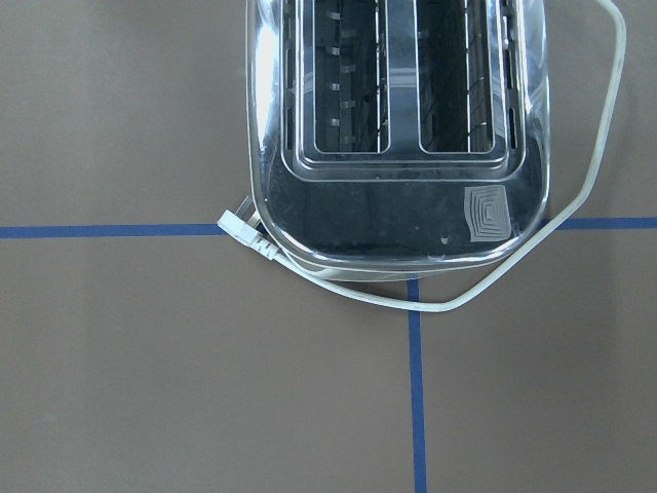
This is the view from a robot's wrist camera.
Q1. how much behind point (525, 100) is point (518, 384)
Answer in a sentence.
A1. From the viewpoint, point (518, 384) is farther than point (525, 100) by approximately 0.162 m.

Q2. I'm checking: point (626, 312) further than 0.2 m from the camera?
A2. Yes.

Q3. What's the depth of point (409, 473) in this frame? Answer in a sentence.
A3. Point (409, 473) is at a depth of 0.399 m.

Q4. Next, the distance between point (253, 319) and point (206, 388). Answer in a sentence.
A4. The direct distance between point (253, 319) and point (206, 388) works out to 0.069 m.

